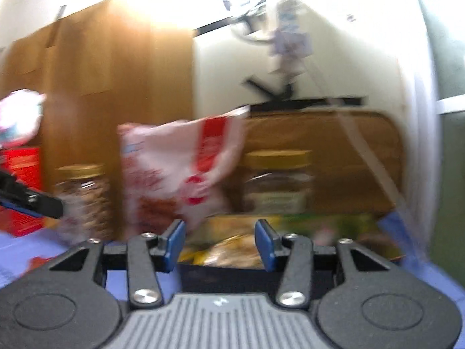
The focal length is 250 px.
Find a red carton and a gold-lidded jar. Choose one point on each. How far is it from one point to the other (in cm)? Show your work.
Red carton: pixel (22, 162), depth ~ 43.1 cm
Gold-lidded jar: pixel (277, 186), depth ~ 31.8 cm
Difference in the image plane ~ 51.9 cm
Depth difference = 43.1 - 31.8 = 11.3 cm
Distance = sqrt(difference in the image plane**2 + depth difference**2) = sqrt(51.9**2 + 11.3**2) = 53.1 cm
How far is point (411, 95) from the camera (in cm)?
34.9
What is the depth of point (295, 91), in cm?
40.9
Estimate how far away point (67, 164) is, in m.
0.503
